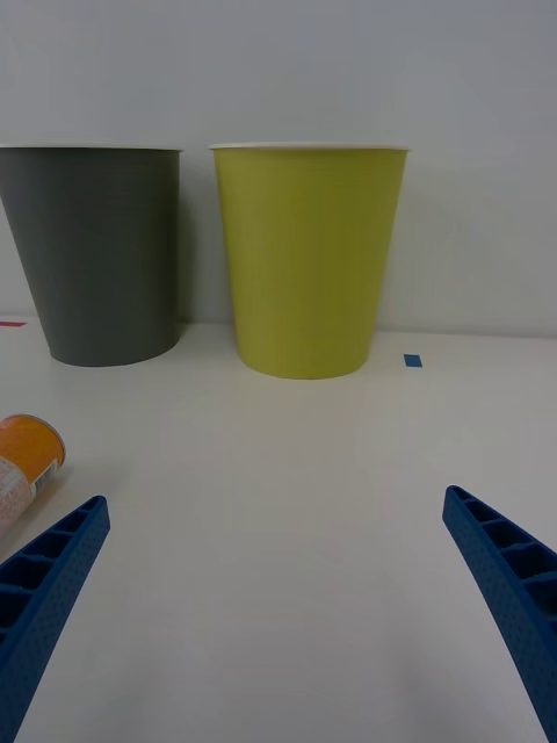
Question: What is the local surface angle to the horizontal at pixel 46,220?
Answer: around 83 degrees

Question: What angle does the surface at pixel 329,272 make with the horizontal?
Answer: around 83 degrees

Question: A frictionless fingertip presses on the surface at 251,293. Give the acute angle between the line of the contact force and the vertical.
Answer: around 84 degrees

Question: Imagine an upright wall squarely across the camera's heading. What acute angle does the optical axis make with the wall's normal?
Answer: around 24 degrees

